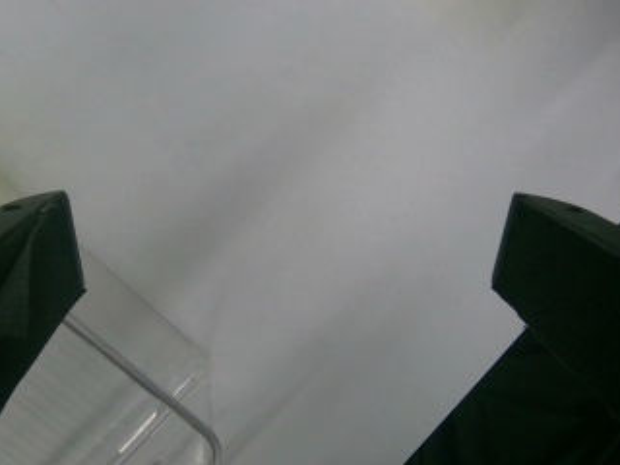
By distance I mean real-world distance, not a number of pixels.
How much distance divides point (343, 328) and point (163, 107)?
137 millimetres

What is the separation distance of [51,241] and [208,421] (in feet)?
0.508

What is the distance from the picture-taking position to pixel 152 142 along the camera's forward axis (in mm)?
184

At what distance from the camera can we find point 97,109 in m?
0.177

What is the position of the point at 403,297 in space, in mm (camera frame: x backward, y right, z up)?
(-223, 48, -34)

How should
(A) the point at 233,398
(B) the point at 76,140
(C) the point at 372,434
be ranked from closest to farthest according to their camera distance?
(B) the point at 76,140
(A) the point at 233,398
(C) the point at 372,434

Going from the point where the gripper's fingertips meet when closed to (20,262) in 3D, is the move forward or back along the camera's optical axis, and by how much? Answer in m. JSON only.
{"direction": "back", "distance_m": 0.042}

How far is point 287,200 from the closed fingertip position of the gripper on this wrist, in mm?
96

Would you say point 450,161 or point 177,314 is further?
point 450,161

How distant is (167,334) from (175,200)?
0.063 meters

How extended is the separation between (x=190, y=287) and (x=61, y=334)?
0.061 meters

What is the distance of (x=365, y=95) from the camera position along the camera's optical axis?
8.24 inches

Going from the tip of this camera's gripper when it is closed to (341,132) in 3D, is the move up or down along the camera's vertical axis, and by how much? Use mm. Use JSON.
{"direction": "up", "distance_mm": 44}

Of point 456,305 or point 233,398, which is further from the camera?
point 456,305

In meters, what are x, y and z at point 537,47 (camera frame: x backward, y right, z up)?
(-0.232, 0.119, 0.097)

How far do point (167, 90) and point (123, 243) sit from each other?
72 mm

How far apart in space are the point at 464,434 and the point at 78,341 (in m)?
0.207

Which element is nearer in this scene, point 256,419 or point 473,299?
point 256,419

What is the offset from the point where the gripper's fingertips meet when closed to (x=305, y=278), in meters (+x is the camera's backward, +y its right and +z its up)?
(-0.100, 0.003, -0.027)

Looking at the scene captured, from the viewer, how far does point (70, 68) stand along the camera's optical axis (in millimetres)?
173

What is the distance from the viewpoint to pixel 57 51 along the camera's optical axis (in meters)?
0.171

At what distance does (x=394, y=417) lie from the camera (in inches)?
8.90

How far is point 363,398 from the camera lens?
221 millimetres

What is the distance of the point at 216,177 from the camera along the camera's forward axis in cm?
19.3

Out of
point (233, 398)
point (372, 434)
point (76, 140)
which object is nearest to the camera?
point (76, 140)

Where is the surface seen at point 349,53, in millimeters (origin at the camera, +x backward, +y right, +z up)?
(-206, 19, 87)

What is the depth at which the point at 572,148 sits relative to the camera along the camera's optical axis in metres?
0.243
